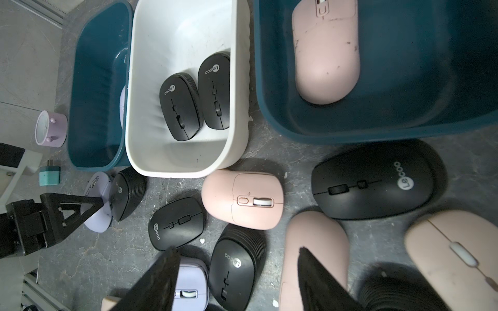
sideways offset the white bin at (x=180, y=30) vs gripper
(in centimetres)

9.8 cm to the left

How far the fingers are from the black mouse at (x=239, y=252)? (in centimetres)

10.3 cm

For alignment with the white bin, how much vertical motion in the tool frame does the gripper need? (in centimetres)

13.1 cm up

Looking down the gripper's axis, how far ahead of the tips is the white bin? (in centimetres)

27.1 cm

